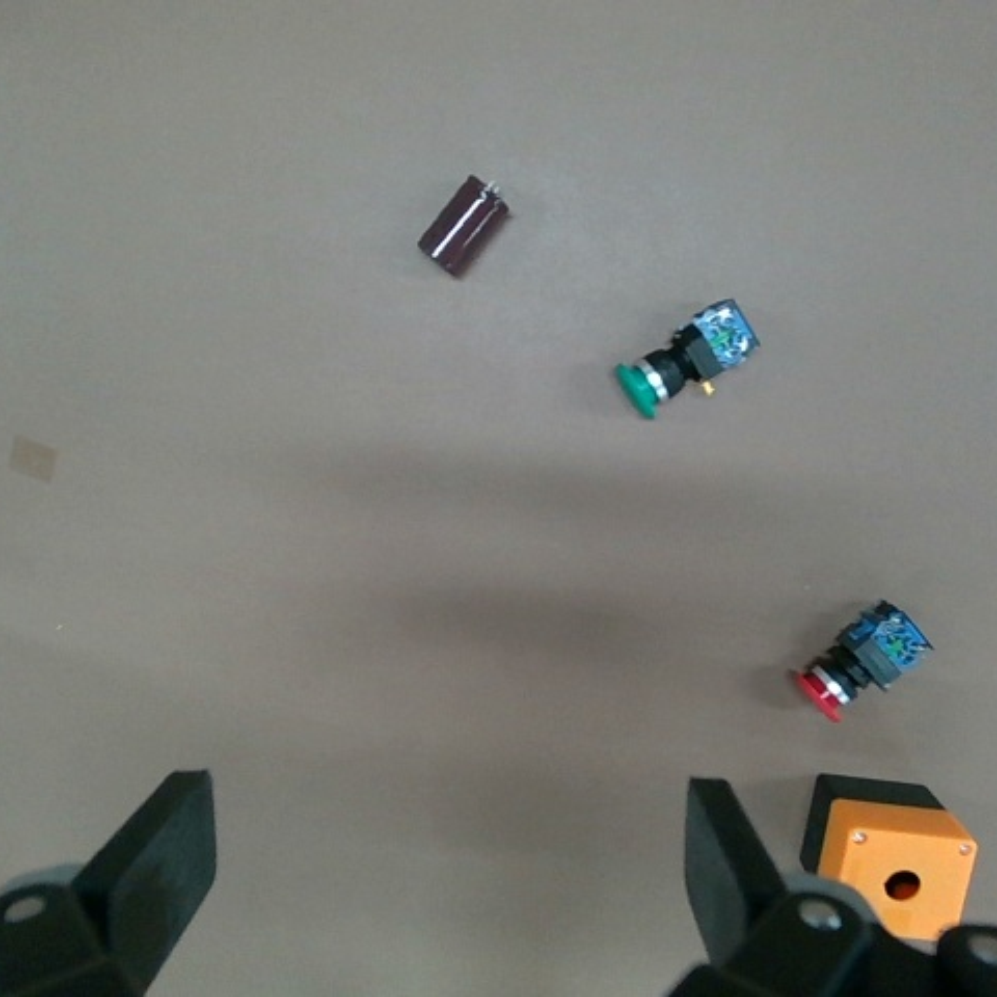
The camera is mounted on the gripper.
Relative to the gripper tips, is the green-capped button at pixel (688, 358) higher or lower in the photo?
higher
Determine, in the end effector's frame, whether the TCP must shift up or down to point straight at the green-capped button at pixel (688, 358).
up
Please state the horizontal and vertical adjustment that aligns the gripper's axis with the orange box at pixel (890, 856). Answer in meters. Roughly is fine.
right by 0.24, then down by 0.19
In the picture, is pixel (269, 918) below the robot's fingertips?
yes
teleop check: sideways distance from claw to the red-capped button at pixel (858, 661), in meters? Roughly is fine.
right by 0.23
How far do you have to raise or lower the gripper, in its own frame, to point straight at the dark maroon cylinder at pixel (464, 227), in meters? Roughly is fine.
up by 0.18
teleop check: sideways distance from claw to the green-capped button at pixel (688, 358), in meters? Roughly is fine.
right by 0.12
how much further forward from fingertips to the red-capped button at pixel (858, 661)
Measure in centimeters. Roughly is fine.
33
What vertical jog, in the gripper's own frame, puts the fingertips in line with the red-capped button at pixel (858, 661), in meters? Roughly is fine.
down by 0.08
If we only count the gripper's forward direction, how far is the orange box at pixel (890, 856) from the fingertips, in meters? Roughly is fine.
0.30
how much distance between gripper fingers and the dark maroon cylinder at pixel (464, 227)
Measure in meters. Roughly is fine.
0.37
